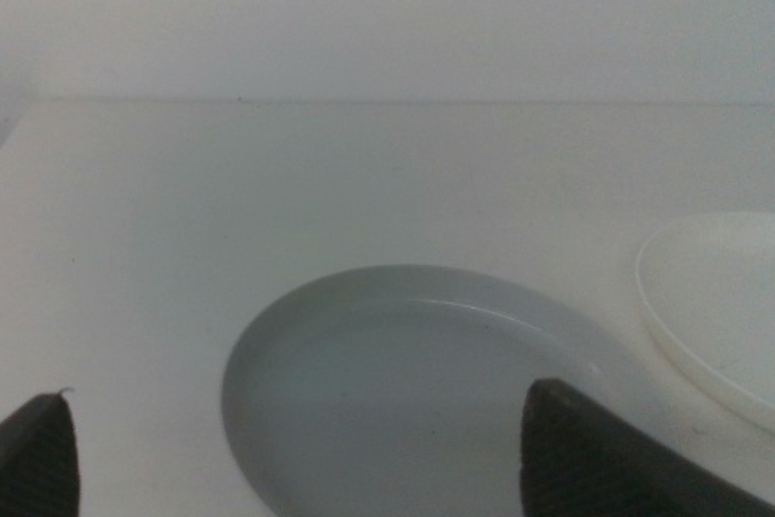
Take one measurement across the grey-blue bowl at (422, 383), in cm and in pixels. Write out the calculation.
True size ~ 18.2 cm
Edges: (222, 403), (659, 403)
Size in the image = 659 - 222 = 437 px
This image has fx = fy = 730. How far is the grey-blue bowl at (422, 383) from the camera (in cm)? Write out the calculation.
Distance from the camera = focal length * true size / size in the image = 730 * 18.2 / 437 = 30.4 cm
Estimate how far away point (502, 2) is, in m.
0.567
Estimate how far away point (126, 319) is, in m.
0.370
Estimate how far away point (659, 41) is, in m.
0.584
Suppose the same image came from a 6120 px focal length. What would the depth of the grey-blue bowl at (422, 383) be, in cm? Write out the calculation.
Distance from the camera = focal length * true size / size in the image = 6120 * 18.2 / 437 = 254.9 cm
